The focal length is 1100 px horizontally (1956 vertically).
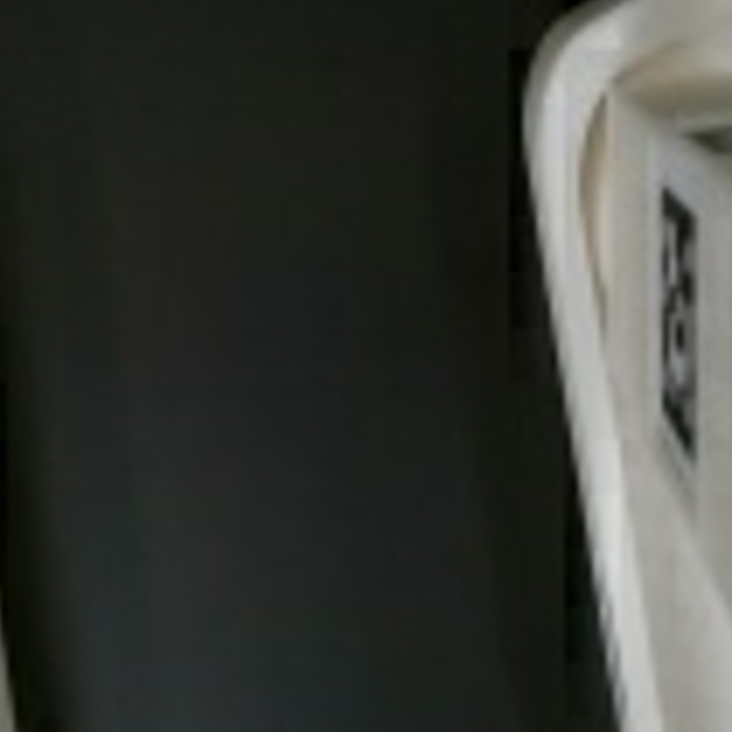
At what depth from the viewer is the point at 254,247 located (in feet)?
0.790

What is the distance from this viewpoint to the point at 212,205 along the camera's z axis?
0.240 metres

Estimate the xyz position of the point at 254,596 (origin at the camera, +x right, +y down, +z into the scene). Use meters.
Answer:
(-0.025, 0.029, 0.250)

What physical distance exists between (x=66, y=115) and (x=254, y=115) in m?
0.039

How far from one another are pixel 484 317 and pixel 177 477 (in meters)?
0.071

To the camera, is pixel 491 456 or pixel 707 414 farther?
pixel 491 456

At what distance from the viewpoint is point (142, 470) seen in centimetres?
24.7

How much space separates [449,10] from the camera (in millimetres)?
233

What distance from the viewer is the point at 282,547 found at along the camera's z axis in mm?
248

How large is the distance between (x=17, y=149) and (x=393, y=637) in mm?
99

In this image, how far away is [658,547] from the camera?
0.242 meters

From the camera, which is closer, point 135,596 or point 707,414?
point 707,414

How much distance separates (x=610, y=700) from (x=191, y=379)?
4.06 inches

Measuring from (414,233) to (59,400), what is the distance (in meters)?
0.080

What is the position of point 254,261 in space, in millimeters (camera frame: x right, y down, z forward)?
(-24, -13, 241)

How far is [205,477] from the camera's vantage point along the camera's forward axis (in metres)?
0.247

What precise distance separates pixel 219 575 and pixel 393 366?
4.8 cm

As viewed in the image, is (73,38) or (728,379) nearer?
(728,379)

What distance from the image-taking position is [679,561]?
243 mm

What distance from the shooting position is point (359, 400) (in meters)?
0.244

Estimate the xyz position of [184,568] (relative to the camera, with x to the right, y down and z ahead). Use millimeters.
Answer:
(-40, 26, 250)
